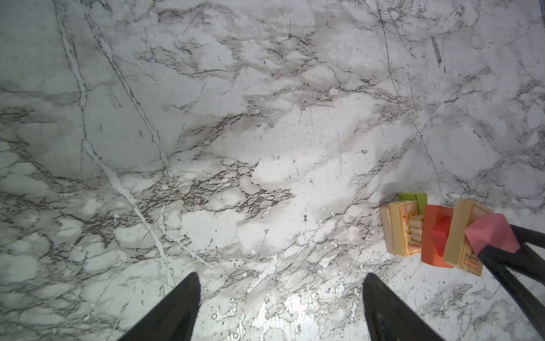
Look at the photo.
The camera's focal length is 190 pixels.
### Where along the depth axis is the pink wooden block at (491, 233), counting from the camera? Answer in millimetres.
154

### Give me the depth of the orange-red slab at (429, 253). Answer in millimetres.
204

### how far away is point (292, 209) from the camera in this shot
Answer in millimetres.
226

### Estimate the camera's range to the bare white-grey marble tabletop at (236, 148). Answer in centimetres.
21.5

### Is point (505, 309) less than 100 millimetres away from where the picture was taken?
No.

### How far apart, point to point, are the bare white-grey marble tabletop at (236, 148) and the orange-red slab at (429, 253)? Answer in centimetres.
23.5

